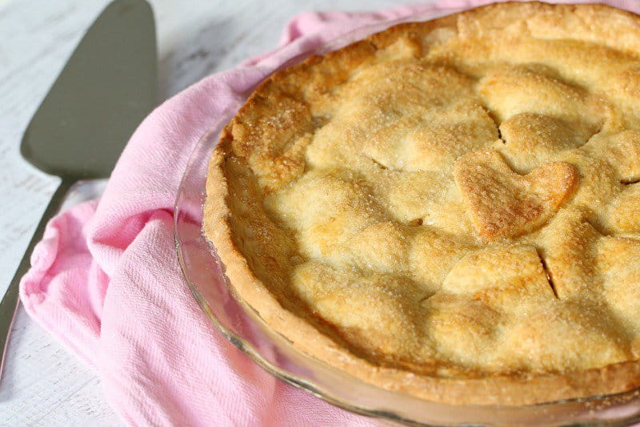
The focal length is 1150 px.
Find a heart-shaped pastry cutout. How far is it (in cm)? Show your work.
Pixel: (511, 193)
Opposite edges: (460, 190), (569, 195)
Size in the image = √((569 − 460)² + (195 − 190)²) = 109 px
Physical size ≈ 5.0 cm
Distance = focal length × physical size ÷ size in the image = 1150 × 5.0 ÷ 109 = 52.8 cm
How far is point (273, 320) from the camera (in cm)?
48.2
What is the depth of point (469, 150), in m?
0.559
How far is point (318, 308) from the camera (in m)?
0.498
